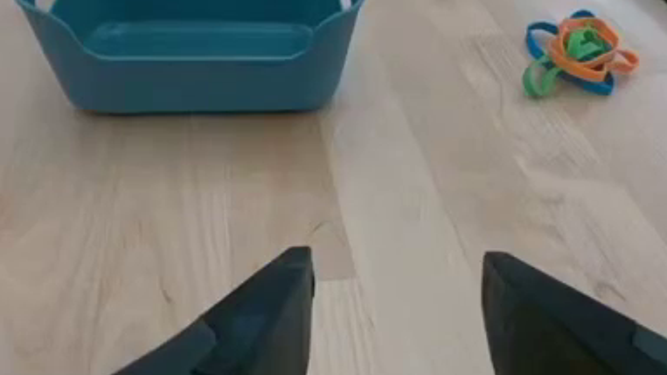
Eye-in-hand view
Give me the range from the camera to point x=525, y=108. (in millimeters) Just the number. 313
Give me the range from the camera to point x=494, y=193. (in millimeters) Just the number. 261
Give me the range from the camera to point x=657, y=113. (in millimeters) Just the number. 320
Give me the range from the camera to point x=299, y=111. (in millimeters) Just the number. 294
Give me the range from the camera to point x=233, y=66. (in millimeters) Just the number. 254
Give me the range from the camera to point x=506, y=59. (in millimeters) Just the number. 350
